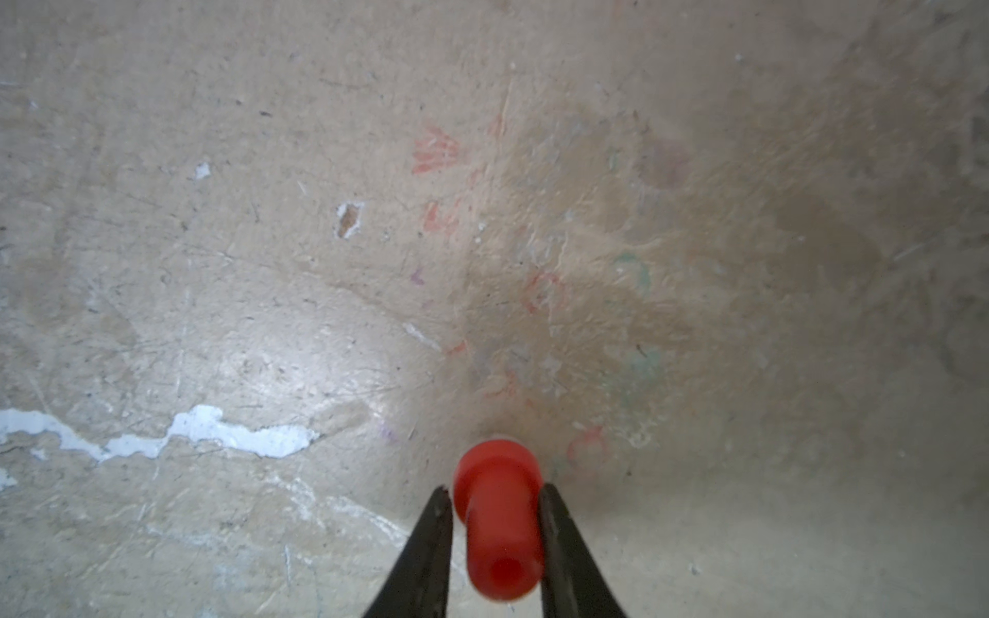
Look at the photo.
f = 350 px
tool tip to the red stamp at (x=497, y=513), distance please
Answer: 1.4 centimetres
